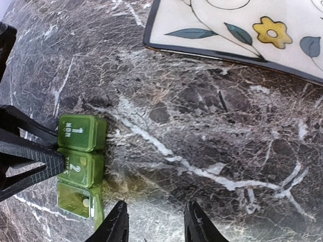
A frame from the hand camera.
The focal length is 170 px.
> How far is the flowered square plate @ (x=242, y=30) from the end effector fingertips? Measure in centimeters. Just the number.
14.1
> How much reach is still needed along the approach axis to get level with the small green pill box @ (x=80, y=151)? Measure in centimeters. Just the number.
4.1
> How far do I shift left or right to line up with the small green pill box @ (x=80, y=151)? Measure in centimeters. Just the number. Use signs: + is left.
6.0
